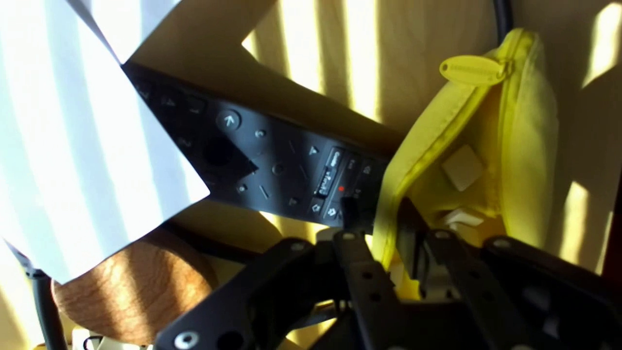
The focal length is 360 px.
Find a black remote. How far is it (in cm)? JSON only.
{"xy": [276, 161], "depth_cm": 15.8}
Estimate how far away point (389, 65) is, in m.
0.178
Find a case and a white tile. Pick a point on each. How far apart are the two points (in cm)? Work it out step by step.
Case: pixel (531, 146), depth ≈ 15.6 cm
White tile: pixel (463, 167), depth ≈ 17.2 cm
Offset across the image ≈ 2.5 cm
Depth offset = 17.2 - 15.6 = 1.6 cm
Straight-line distance = √(offset across the image² + depth offset²) = √(2.5² + 1.6²) = 3.0 cm
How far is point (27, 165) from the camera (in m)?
0.128
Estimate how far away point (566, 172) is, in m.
0.228
